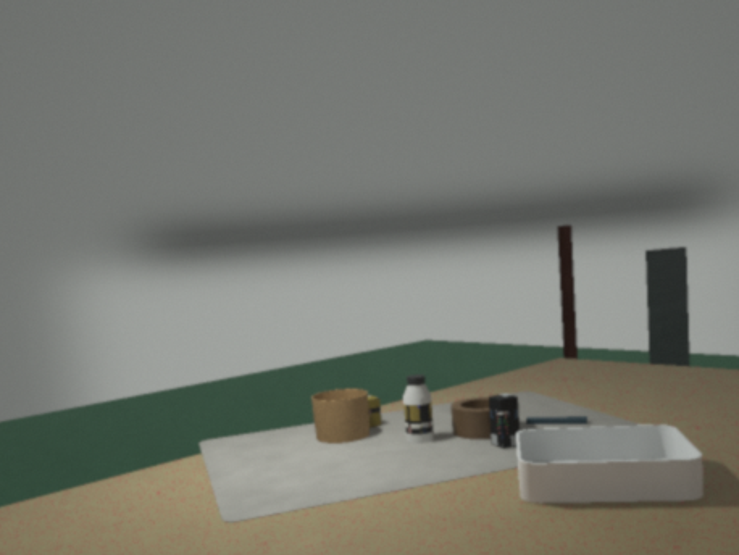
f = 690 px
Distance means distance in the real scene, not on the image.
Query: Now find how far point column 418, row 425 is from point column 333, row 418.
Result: 14.9 centimeters
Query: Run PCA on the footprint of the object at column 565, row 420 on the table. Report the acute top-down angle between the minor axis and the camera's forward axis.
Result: 18°
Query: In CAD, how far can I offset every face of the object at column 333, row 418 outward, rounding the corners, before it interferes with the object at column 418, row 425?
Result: 7.6 centimeters
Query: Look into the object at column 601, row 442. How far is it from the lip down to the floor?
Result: 4.6 centimeters
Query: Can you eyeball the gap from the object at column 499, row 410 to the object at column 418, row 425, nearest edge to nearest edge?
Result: 10.3 centimeters
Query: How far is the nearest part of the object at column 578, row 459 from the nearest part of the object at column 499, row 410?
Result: 8.1 centimeters
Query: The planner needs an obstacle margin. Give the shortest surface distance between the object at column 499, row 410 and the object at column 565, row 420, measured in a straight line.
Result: 10.6 centimeters
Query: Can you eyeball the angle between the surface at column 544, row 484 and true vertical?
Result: 0°
